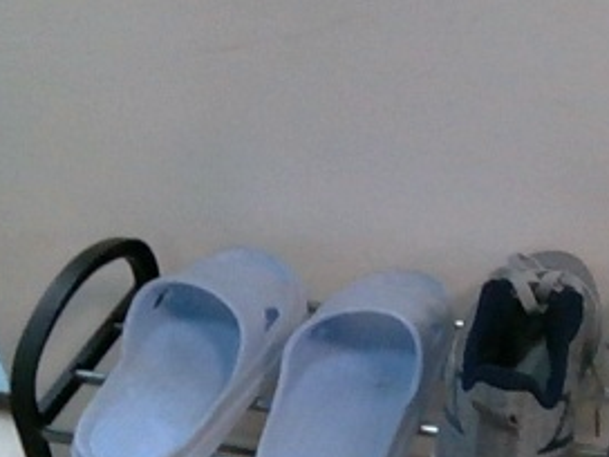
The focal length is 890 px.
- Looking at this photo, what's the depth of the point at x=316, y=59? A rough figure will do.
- 59 cm
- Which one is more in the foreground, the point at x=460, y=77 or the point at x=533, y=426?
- the point at x=533, y=426
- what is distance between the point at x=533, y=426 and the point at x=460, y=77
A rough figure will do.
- 24 cm
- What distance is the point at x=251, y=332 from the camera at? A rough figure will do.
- 54 cm
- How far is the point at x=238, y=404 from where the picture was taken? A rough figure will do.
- 53 cm
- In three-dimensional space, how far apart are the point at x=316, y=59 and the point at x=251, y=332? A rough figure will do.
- 18 cm
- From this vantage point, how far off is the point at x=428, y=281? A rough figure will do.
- 59 cm
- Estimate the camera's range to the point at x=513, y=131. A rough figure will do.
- 57 cm
